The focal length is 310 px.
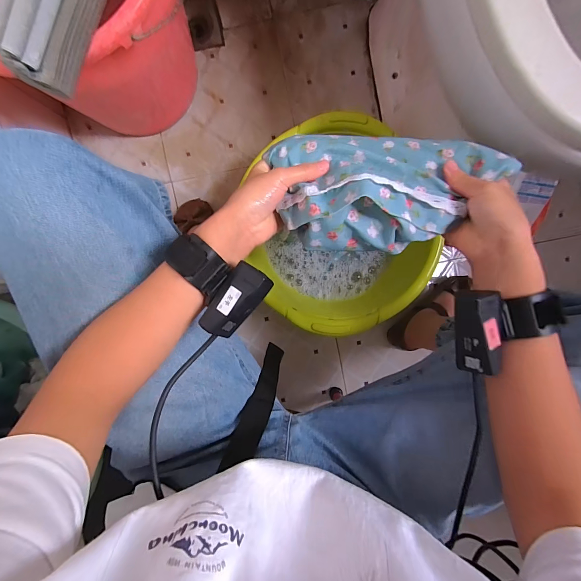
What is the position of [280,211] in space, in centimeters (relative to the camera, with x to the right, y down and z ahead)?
(-1.0, -8.2, 31.6)

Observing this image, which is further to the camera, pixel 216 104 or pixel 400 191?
pixel 216 104

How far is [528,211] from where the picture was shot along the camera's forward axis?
62.6 cm

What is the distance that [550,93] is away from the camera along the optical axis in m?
0.283

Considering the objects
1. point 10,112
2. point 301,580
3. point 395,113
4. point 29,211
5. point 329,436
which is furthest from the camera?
point 395,113

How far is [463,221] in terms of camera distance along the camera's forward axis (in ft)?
0.987

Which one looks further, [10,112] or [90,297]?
[10,112]

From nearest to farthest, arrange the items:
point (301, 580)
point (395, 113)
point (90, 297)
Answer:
point (301, 580), point (90, 297), point (395, 113)

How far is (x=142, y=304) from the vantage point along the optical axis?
263 mm

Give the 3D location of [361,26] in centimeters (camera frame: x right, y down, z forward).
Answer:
(15.2, -56.9, 66.3)

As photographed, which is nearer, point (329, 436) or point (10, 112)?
point (329, 436)

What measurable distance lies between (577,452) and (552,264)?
0.614 metres

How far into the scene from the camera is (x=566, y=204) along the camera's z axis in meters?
0.677

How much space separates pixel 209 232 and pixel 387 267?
1.537 ft

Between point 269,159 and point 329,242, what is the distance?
0.106m

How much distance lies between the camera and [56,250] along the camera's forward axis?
25.6 centimetres

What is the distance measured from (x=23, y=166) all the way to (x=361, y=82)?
67.0cm

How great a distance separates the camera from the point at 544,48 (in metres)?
0.283

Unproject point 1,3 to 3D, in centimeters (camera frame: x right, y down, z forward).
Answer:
(-28.5, -28.3, 30.4)

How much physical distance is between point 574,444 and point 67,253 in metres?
0.442

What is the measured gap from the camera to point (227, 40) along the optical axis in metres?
0.671

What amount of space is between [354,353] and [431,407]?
38.5 centimetres

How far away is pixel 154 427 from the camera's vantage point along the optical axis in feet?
0.805
